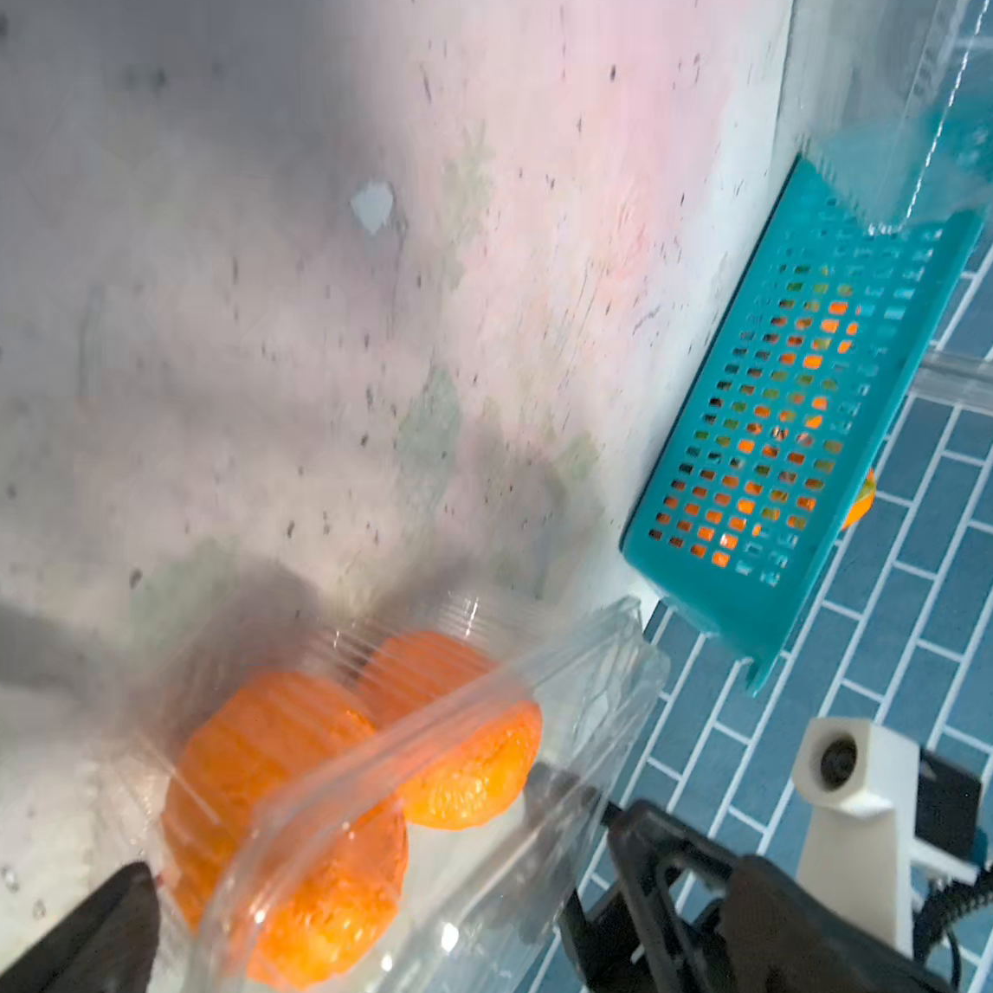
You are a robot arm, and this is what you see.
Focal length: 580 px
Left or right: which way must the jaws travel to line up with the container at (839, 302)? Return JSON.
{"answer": "right"}
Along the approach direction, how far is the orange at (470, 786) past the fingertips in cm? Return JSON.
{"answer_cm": 5.4}
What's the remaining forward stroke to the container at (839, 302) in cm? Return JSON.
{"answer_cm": 28.6}
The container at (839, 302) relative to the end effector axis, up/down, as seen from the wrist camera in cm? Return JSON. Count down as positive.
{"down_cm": -4.8}
